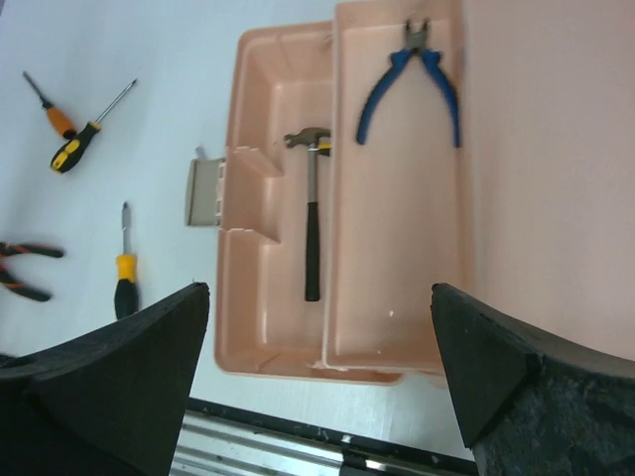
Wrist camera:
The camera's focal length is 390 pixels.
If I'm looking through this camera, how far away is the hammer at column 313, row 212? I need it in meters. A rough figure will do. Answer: 0.53 meters.
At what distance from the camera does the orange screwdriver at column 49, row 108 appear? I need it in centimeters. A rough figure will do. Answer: 64 centimeters.
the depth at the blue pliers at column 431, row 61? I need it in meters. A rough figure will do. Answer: 0.40 meters.
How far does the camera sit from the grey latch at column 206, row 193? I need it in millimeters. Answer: 479 millimeters.
